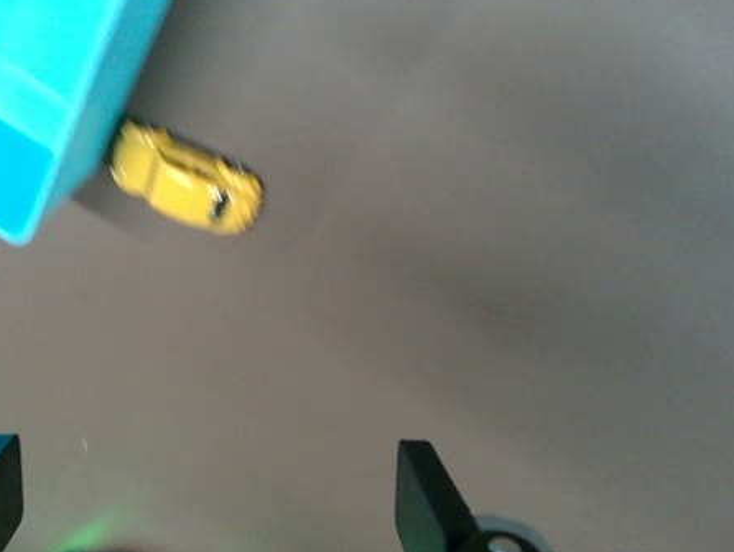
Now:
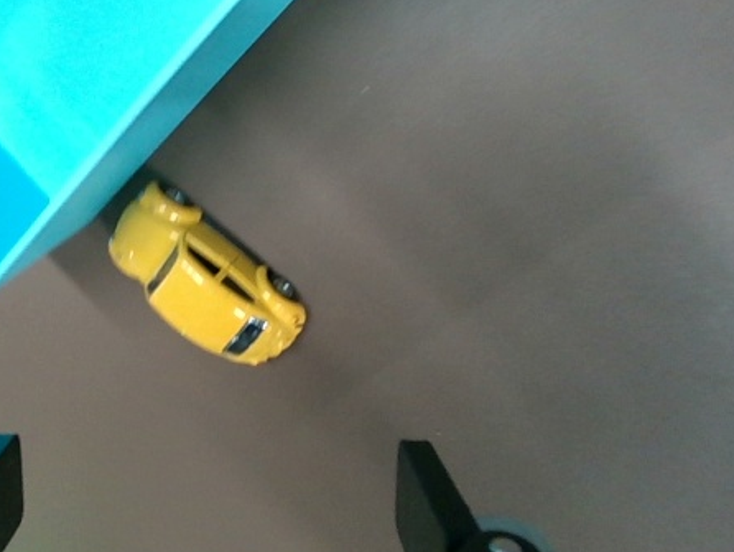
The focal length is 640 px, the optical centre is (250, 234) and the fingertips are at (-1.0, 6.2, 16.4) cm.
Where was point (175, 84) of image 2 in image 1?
[115, 51]
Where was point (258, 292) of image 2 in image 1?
[218, 173]
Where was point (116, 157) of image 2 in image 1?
[93, 112]
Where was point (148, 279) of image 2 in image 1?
[144, 189]
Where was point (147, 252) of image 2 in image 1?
[138, 171]
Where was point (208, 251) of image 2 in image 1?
[177, 155]
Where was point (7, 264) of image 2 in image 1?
[44, 191]
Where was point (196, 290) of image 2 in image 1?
[176, 186]
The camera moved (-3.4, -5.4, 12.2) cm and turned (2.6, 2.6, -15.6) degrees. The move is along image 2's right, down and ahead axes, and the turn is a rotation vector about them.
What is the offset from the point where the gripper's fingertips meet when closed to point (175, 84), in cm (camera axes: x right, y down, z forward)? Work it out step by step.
In image 1: (115, 51)
Lens distortion: small
With the camera's turn undone = (115, 51) rotated by (-2.6, -2.6, 15.6) degrees = (137, 47)
Disparity in x = 137 - 175 = -38 px
Pixels from centre = 137 - 250 = -113 px
Depth = (focal length · move right - pixels from centre · move ahead) / disparity = (640 · (-3.4) - (-113) · 12.2) / (-38) = (-2176 - (-1378.6)) / (-38) = -797.4 / (-38) = 21.0 cm
Right of the camera = (x - centre x) · depth / focal length = (175 - 250) · 21.0 / 640 = -2.5 cm
Down from the camera = (y - centre y) · depth / focal length = (84 - 234) · 21.0 / 640 = -4.9 cm
Offset = (right, down, depth) - fingertips = (-2.5, -4.9, 21.0) - (-1.0, 6.2, 16.4) = (-1.5, -11.1, 4.6) cm
Between the fingers? no
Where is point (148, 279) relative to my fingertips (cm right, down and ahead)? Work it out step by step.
In image 1: (144, 189)
Lens distortion: small
With the camera's turn undone = (144, 189) rotated by (-2.6, -2.6, 15.6) degrees = (127, 187)
Disparity in y = 187 - 279 = -92 px
Pixels from centre = 187 - 234 = -47 px
Depth = (focal length · move down - pixels from centre · move ahead) / disparity = (640 · (-5.4) - (-47) · 12.2) / (-92) = (-3456 - (-573.4)) / (-92) = -2882.6 / (-92) = 31.3 cm
Right of the camera = (x - centre x) · depth / focal length = (148 - 250) · 31.3 / 640 = -5.0 cm
Down from the camera = (y - centre y) · depth / focal length = (279 - 234) · 31.3 / 640 = 2.2 cm
Offset = (right, down, depth) - fingertips = (-5.0, 2.2, 31.3) - (-1.0, 6.2, 16.4) = (-4.0, -4.0, 14.9) cm
Between the fingers? no
